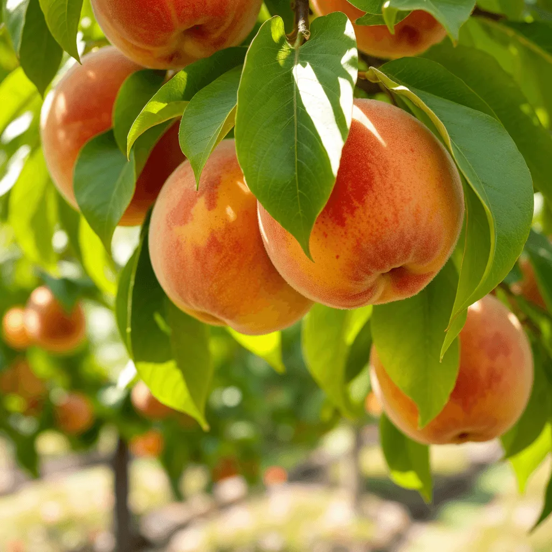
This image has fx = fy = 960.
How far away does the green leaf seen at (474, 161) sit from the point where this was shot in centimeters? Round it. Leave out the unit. 34
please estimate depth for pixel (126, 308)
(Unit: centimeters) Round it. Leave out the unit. 48
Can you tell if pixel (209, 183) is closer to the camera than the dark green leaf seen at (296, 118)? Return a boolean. false
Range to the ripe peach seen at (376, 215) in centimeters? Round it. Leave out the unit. 35
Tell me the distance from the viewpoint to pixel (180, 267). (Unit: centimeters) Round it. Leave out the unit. 40
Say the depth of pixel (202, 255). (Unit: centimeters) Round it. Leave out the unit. 40
